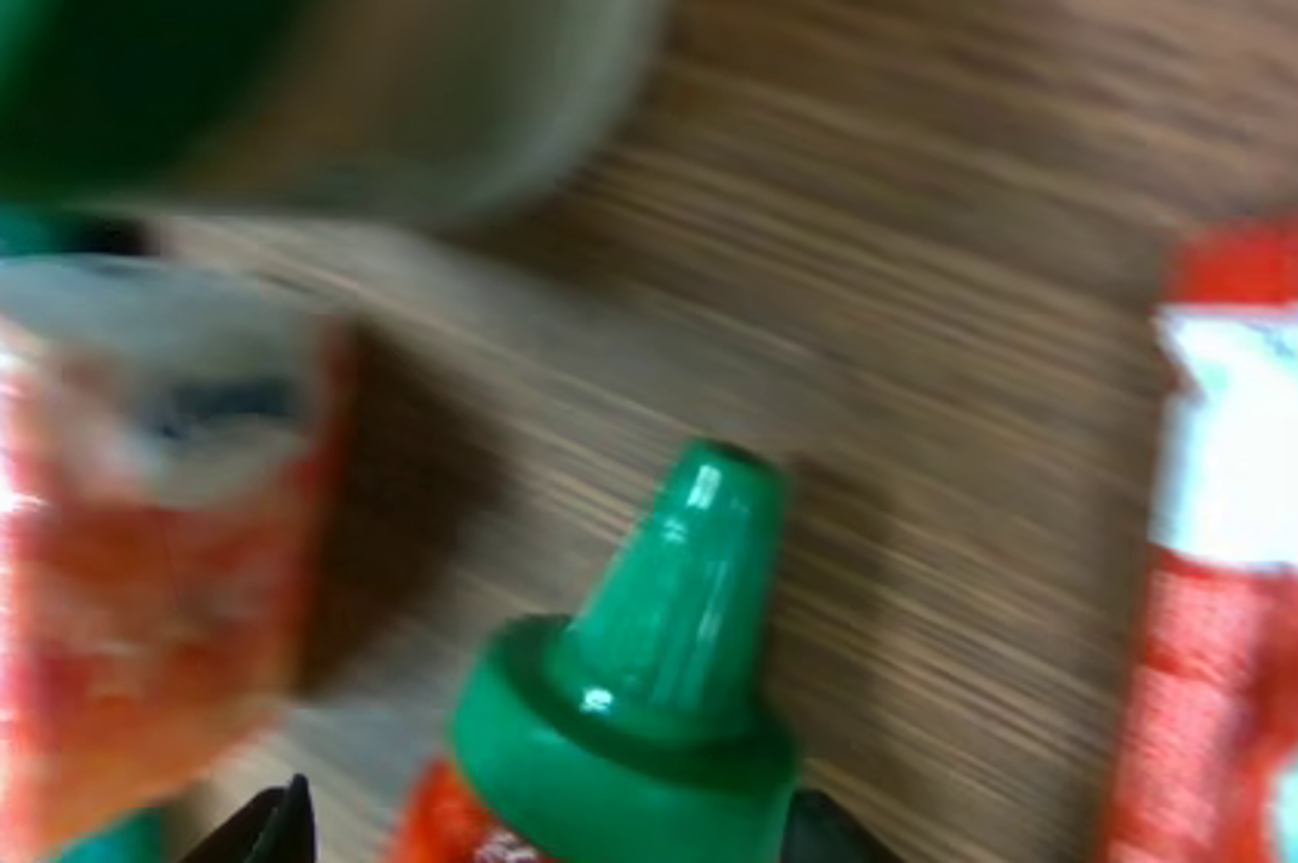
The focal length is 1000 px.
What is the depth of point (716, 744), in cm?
10.8
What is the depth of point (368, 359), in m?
0.150
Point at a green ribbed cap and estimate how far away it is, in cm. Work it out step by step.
Location: (621, 738)
Endpoints: (476, 668), (756, 668)
Apparent span = 756 - 476 = 280 px
True span ≈ 3.1 cm
Depth = focal length · true span / apparent span = 1000 · 3.1 / 280 = 11.1 cm
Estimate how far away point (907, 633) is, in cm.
12.1
